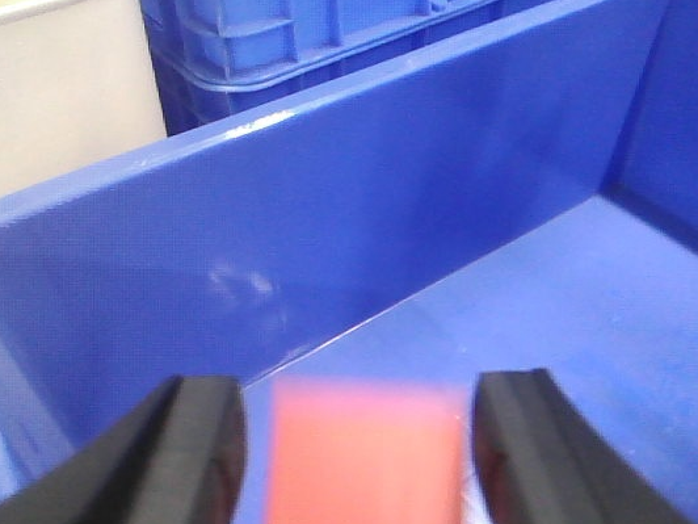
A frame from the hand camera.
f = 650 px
Which one is closer up, the point at 597,5 or the point at 471,277?
The point at 597,5.
How far back from the lens is the point at 362,216? Answer in mm. Write numbers in words.
Three hundred seventy-five millimetres.
Assess if the point at 236,398 is at a larger distance from the camera than the point at 314,227. Write 1 for yes and 0 for no.
0
What's the z-distance of the point at 223,78 from the camera? Answer in mm. Write numbers in words.
Three hundred forty-six millimetres.
Under 140 millimetres from the camera, the point at 263,87? Write 1 for yes and 0 for no.
0
Can you measure the point at 236,398 to the point at 263,87? Answer in mm. Write numbers in words.
Two hundred seventy-three millimetres.
